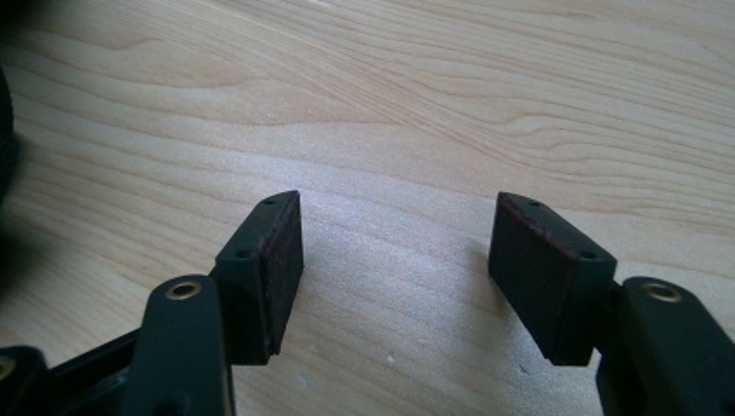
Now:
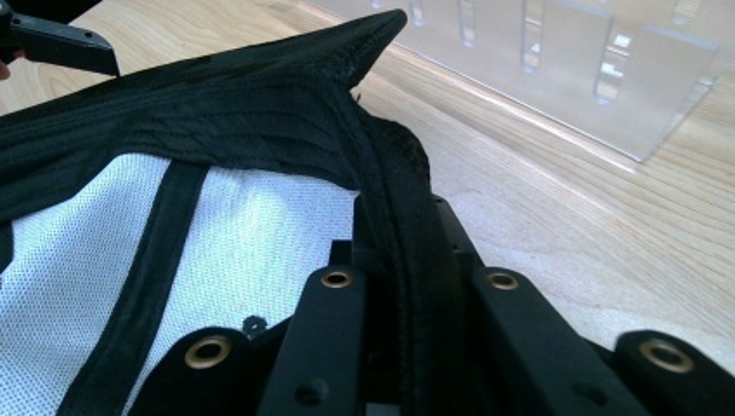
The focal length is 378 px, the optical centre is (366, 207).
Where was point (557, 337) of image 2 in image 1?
on the gripper
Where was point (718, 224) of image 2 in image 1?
[398, 37]
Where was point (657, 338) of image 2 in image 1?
on the gripper
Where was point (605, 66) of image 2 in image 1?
out of view
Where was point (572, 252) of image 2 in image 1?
[261, 79]
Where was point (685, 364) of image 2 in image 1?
on the gripper
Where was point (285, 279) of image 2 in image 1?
out of view
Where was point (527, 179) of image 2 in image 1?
[217, 22]
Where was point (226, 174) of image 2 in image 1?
out of view
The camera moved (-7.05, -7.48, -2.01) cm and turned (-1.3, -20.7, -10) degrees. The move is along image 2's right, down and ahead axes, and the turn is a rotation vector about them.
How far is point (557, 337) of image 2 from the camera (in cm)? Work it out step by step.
Match in image 1: it moves with the camera, so can't triangulate
Estimated depth ≈ 5.9 cm
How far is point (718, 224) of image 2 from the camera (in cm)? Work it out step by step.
Match in image 1: (398, 37)
Lens distortion: small
Corrected for the turn = (398, 37) rotated by (1.3, 20.7, 10) degrees = (583, 27)
Shift in y = 27 − 224 = -197 px
Pixels from centre = 27 − 207 = -180 px
Depth = (focal length × move down − pixels from centre × move ahead) / shift = (378 × (-7.48) − (-180) × (-2.01)) / (-197) = (-2827.44 − 361.8) / (-197) = -3189.24 / (-197) = 16.2 cm
